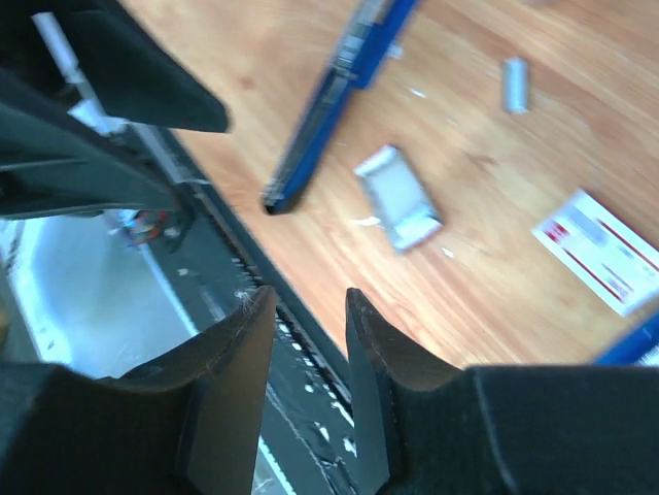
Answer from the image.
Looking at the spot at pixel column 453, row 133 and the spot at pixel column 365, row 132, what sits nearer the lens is the spot at pixel column 453, row 133.
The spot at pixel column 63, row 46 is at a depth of 19.0 cm.
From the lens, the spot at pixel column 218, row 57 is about 45.0 cm away.
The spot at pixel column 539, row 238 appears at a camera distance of 25.7 cm.
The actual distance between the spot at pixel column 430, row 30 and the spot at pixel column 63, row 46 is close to 24.6 cm.
